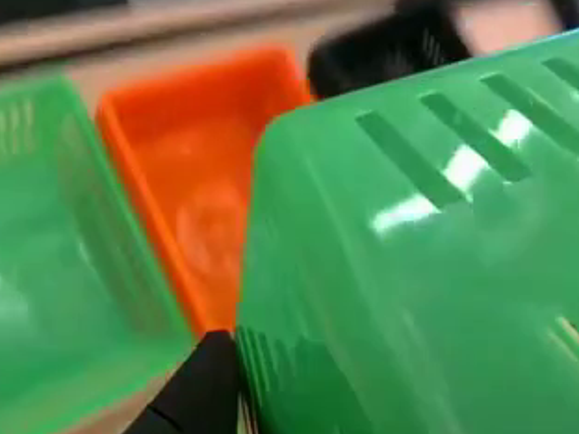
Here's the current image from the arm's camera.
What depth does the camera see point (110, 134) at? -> ~29.4 cm
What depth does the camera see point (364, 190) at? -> ~6.4 cm
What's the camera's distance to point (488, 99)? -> ~7.3 cm
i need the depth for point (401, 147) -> ~6.8 cm
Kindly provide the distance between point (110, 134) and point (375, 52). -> ~20.9 cm
